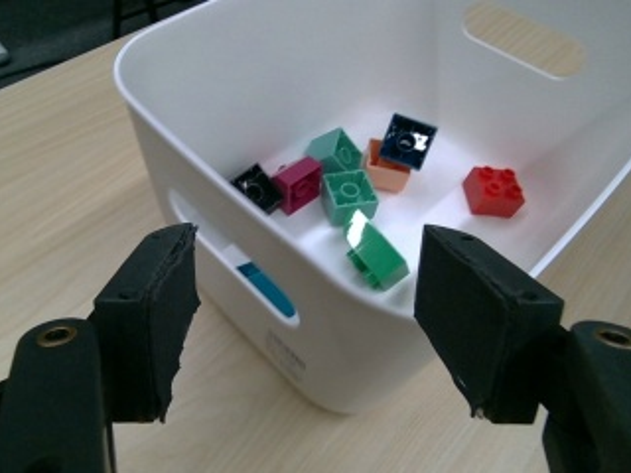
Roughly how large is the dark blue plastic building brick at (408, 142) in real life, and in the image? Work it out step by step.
Physical size ≈ 3.1 cm
Edge pixels: (385, 134), (427, 149)
Apparent size = √((427 - 385)² + (149 - 134)²) = 45 px
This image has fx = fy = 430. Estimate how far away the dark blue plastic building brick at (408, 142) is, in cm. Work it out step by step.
Depth = focal length × physical size / apparent size = 430 × 3.1 / 45 = 29.6 cm
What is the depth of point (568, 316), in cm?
27.9
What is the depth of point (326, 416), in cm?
23.9
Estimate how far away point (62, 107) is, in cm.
38.0
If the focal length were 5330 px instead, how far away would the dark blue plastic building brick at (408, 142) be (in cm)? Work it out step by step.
Depth = focal length × physical size / apparent size = 5330 × 3.1 / 45 = 367.2 cm
